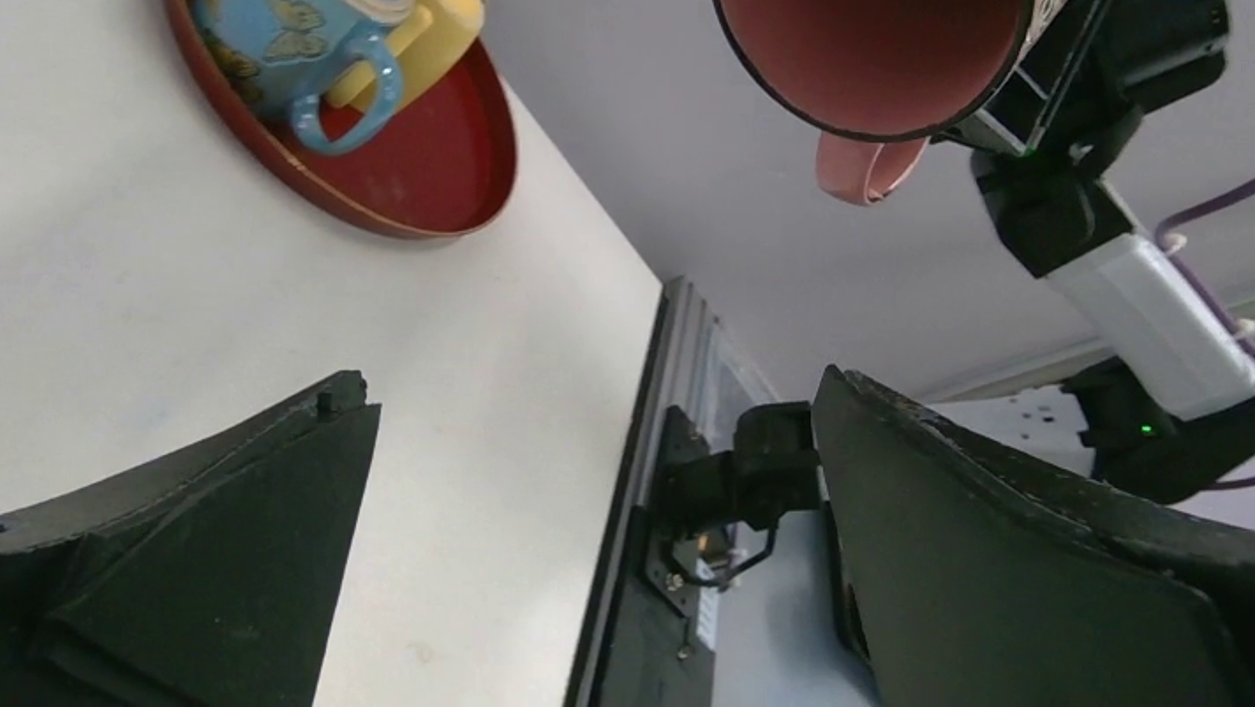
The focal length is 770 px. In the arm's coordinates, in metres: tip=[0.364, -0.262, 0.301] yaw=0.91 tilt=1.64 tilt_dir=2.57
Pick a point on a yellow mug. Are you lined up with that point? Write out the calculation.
Yellow mug: at (430, 41)
Where the gripper would land if it went straight down: (1, 686)
Error right in the image ~ 0.014 m
Error up in the image ~ 0.383 m
Image right, in the arm's axes = (cos(yaw), sin(yaw)) = (cos(0.91), sin(0.91)) = (0.614, 0.790)
Image up, in the arm's axes = (-sin(yaw), cos(yaw)) = (-0.790, 0.614)
Move = error right * image right + error up * image up = 0.014 * (0.614, 0.790) + 0.383 * (-0.790, 0.614) = (-0.294, 0.246) m
New position = tip + move = (0.364, -0.262) + (-0.294, 0.246) = (0.070, -0.016) m
Length of the move = sqrt((-0.294)**2 + 0.246**2) = 0.383 m
Lined up (within 0.02 m)? 0.383 >= 0.02, so no
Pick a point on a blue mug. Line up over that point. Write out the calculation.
Blue mug: at (300, 9)
Where the gripper would land if it went straight down: (1, 686)
Error right in the image ~ -0.060 m, ignoring height (the point only appears right of the landing spot because of the viewpoint)
Error up in the image ~ 0.299 m
Image right, in the arm's axes = (cos(yaw), sin(yaw)) = (cos(0.91), sin(0.91)) = (0.614, 0.790)
Image up, in the arm's axes = (-sin(yaw), cos(yaw)) = (-0.790, 0.614)
Move = error right * image right + error up * image up = -0.060 * (0.614, 0.790) + 0.299 * (-0.790, 0.614) = (-0.273, 0.136) m
New position = tip + move = (0.364, -0.262) + (-0.273, 0.136) = (0.091, -0.126) m
Length of the move = sqrt((-0.273)**2 + 0.136**2) = 0.305 m
Lined up already (within 0.02 m)? 0.305 >= 0.02, so no
